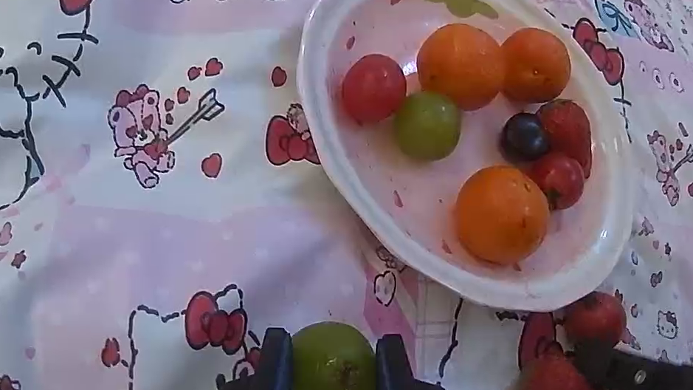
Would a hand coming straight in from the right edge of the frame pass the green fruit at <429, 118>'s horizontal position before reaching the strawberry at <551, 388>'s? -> No.
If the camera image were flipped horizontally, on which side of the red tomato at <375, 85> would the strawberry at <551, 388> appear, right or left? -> Left.
